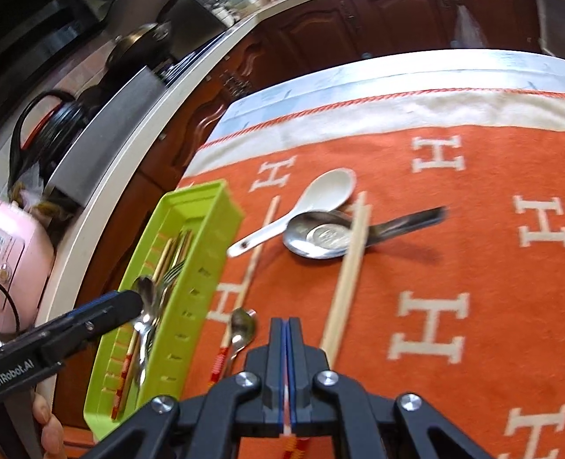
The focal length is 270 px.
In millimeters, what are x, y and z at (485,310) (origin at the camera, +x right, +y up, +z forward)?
(125, -46, 123)

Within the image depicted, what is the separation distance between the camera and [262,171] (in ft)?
1.01

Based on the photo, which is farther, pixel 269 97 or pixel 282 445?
pixel 269 97

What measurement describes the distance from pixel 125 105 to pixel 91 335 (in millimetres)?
511

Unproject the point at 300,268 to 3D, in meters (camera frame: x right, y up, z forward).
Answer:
(0.015, -0.031, 0.210)

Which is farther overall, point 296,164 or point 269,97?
point 269,97

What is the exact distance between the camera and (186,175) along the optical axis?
41.3 cm

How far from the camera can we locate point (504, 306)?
117 mm

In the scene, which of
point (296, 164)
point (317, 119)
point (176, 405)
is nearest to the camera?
point (176, 405)

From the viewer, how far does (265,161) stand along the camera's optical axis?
31.4 cm

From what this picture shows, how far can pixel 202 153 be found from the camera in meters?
0.43

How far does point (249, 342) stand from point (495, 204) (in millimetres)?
217

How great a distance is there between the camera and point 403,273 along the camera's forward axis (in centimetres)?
16.5

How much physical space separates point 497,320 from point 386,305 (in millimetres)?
76

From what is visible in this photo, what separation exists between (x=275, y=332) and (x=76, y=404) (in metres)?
0.43

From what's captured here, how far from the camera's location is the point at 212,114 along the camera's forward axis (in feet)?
2.03

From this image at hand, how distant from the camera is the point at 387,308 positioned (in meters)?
0.16

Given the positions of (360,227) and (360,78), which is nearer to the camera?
(360,227)

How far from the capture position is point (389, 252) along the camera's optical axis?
0.18 metres

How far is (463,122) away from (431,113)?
3.7cm

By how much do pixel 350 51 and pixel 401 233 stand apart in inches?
39.13

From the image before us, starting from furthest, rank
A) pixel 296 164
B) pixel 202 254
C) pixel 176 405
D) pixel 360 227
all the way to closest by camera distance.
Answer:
pixel 296 164
pixel 202 254
pixel 360 227
pixel 176 405

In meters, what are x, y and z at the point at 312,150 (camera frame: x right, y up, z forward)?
(0.032, 0.086, 0.283)
